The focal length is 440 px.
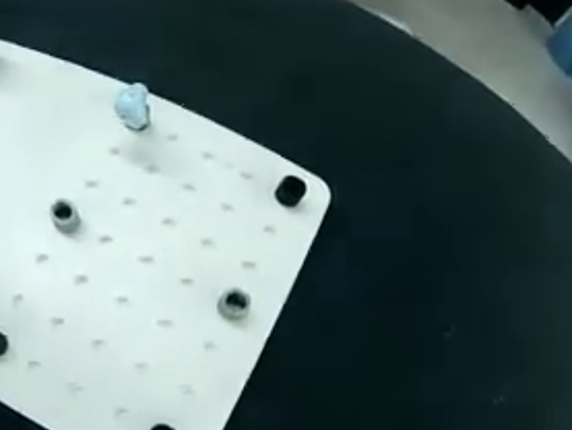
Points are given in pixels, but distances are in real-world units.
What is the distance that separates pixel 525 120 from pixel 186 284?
0.32 metres

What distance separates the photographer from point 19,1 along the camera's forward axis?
0.23 metres

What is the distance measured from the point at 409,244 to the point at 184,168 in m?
0.12

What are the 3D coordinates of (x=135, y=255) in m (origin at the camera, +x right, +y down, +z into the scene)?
(-0.063, 0.016, 0.175)

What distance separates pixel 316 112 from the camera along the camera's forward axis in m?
0.25

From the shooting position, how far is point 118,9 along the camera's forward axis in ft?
0.80

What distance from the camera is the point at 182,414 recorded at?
15.5 cm

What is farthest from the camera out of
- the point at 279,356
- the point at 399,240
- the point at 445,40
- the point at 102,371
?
the point at 445,40

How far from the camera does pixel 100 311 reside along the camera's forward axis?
0.528 feet

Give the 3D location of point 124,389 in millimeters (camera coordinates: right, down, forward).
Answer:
(-62, 67, 152)

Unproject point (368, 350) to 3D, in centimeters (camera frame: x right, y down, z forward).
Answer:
(4.1, 6.2, 20.0)

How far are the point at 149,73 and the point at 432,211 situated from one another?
0.18 metres

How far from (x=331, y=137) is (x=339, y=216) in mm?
49

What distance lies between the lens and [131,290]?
0.17 metres

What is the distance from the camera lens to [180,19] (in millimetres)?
252

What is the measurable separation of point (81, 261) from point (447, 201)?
20.6cm

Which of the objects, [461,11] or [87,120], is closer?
[87,120]

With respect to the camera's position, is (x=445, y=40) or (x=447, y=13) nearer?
(x=445, y=40)

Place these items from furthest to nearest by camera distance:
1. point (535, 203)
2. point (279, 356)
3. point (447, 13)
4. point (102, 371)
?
1. point (447, 13)
2. point (535, 203)
3. point (279, 356)
4. point (102, 371)

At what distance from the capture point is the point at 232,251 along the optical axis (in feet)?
0.62

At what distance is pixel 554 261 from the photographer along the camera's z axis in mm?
279

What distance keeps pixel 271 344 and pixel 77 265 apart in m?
0.09

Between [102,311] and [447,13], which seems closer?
[102,311]
